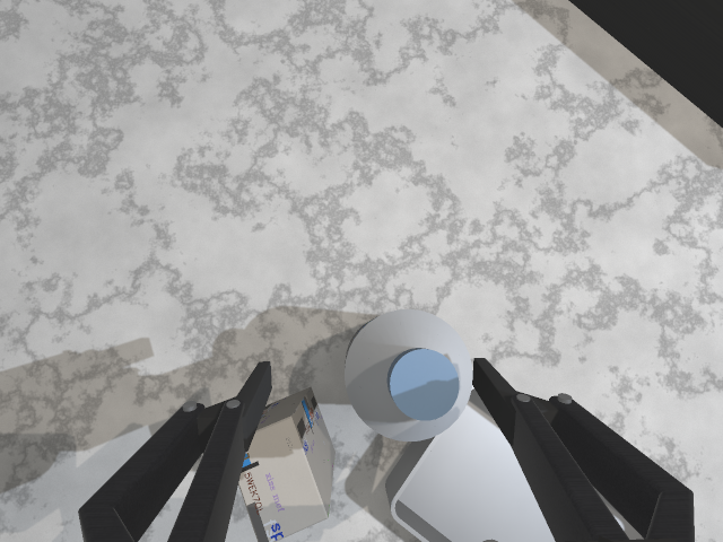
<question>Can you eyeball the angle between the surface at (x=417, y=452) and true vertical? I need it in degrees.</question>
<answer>Approx. 1°</answer>
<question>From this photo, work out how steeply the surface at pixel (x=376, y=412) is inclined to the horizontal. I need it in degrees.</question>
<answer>Approx. 53°</answer>
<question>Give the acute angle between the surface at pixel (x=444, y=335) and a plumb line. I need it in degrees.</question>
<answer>Approx. 37°</answer>
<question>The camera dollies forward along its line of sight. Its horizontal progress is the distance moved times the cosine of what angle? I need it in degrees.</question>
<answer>Approx. 81°</answer>
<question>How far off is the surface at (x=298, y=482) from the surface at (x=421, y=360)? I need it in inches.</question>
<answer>Approx. 3.5 inches</answer>
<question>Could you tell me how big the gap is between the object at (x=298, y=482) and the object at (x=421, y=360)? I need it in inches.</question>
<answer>Approx. 1.2 inches</answer>
